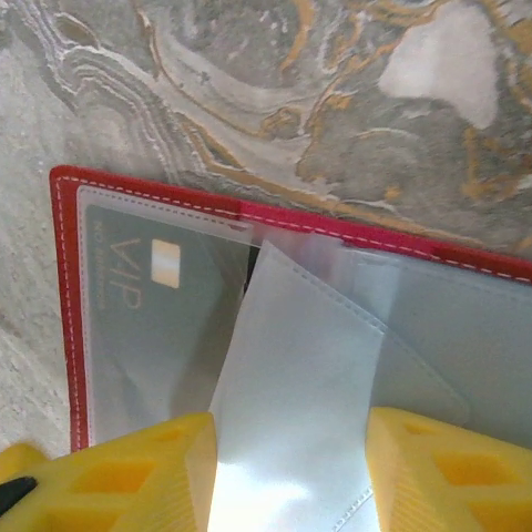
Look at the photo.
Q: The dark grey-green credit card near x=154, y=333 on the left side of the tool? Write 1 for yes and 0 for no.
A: 1
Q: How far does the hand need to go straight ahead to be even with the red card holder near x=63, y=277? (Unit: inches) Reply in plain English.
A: 2.1 in.
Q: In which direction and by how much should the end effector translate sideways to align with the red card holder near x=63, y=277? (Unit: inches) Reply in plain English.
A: I'd say 2.8 in to the left.
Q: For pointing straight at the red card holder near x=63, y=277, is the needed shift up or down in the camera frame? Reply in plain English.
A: Should be up.
